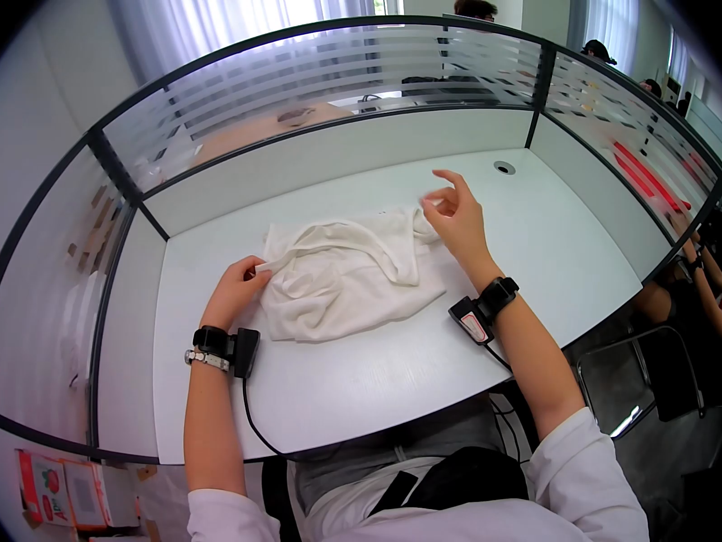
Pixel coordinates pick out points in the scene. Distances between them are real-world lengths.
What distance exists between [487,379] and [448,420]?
0.18 metres

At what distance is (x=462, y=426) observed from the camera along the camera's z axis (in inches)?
16.89

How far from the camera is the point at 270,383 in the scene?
347 millimetres

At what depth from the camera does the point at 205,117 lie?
38.8cm

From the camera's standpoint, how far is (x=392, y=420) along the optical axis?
317mm

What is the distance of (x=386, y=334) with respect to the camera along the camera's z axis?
382 mm

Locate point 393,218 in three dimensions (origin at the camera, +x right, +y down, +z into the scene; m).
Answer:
(0.057, -0.092, 0.485)

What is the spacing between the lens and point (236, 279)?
37.5 centimetres

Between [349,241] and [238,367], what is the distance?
26.6 cm

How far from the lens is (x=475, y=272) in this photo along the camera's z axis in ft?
1.14

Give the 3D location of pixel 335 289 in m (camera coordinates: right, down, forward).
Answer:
(-0.039, 0.027, 0.415)

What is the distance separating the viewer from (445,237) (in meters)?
0.37

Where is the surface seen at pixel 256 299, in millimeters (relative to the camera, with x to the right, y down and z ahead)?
(-169, 45, 424)

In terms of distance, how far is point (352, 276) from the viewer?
436mm

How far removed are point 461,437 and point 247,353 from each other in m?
0.39
